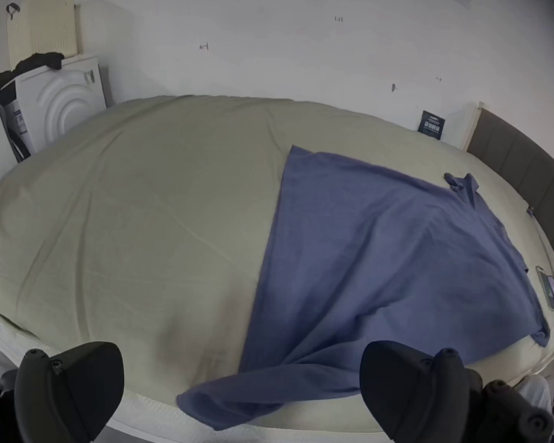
[request] So how far away from us is point (413, 203) in this picture? Use inches. Just the number.
[reply] 14.8
[request] depth from camera for point (436, 233)
Use inches. Just the number.
[reply] 12.9
[request] Distance of point (194, 52) from the lens? Use inches. Just the number.
[reply] 33.7
[request] For the log: distance between point (71, 92) and point (194, 52)? Use inches. Just the number.
[reply] 25.3
[request] What's the 3D distance point (355, 231) to point (413, 203)? Use inches. Just the number.
[reply] 6.8
[request] Taking depth into account, what's the distance between point (436, 233) and point (190, 198)? Use inches. Just the number.
[reply] 16.3
[request] Please report the distance between the lens and point (355, 231). Use inches. Just the number.
[reply] 12.1
